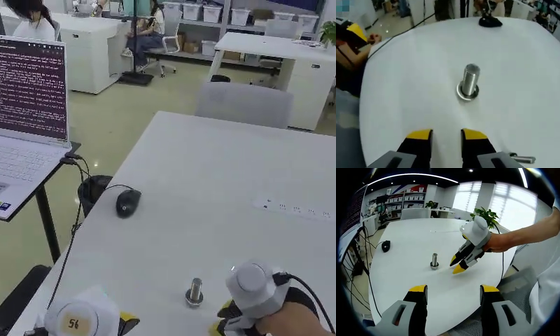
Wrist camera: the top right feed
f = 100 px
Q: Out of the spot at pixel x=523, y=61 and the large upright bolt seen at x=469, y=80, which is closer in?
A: The large upright bolt seen at x=469, y=80.
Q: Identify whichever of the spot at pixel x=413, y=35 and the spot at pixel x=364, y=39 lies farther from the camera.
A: The spot at pixel x=413, y=35.
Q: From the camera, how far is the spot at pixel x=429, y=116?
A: 153 mm.
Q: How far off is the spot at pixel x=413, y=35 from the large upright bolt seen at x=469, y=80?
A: 278 mm.
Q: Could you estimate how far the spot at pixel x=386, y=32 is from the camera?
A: 2135 mm.
